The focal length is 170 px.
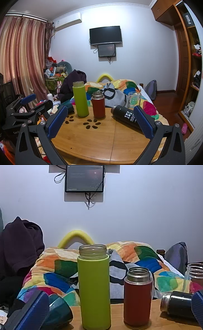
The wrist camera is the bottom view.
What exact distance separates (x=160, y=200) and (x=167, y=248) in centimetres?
60.9

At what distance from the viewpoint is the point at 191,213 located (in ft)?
6.46

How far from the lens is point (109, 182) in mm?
1765

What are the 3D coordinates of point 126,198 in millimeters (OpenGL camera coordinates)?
(271, 541, -1835)

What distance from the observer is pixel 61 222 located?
5.992 feet

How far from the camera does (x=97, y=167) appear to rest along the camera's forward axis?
64.67 inches

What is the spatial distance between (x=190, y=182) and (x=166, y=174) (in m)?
0.38

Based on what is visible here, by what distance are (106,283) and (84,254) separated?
0.235 feet

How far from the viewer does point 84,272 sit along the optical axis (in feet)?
1.02

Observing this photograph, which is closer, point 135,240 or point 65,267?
point 65,267

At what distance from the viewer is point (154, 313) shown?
0.39 meters

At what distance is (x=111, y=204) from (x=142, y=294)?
160.7 centimetres

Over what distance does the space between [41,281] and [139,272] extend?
546 mm

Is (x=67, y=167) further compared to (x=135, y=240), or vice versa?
(x=135, y=240)

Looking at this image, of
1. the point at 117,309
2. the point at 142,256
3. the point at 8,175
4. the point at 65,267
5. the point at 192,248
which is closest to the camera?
the point at 117,309

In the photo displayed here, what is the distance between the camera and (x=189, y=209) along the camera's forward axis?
6.420 feet

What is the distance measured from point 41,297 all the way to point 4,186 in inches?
78.43

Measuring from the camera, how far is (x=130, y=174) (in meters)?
1.76

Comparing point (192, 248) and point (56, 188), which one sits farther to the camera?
point (192, 248)

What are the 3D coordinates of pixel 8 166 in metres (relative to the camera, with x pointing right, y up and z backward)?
(-1.076, 0.892, -1.568)

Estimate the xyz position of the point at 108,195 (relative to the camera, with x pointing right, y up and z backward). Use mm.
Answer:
(68, 565, -1803)

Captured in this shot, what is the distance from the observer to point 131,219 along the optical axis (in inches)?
74.92

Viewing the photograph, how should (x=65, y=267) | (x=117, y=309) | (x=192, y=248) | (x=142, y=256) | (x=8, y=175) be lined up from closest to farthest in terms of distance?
1. (x=117, y=309)
2. (x=65, y=267)
3. (x=142, y=256)
4. (x=8, y=175)
5. (x=192, y=248)
